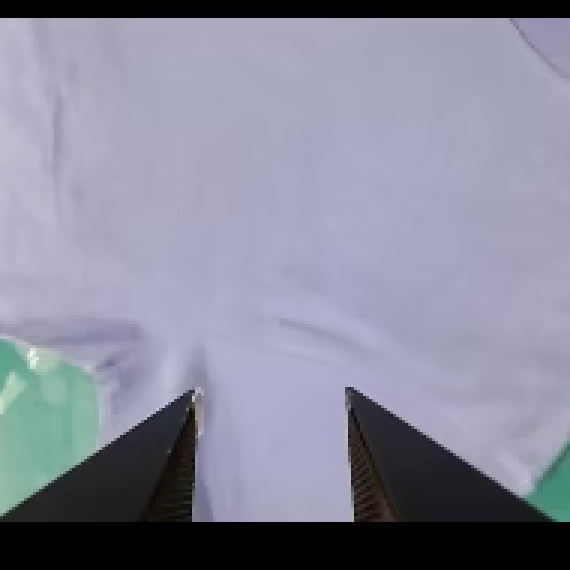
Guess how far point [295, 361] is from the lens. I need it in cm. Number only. 34.9
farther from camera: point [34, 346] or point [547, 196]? point [34, 346]
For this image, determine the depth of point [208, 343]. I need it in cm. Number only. 36.6
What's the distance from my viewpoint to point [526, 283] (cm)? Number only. 30.3
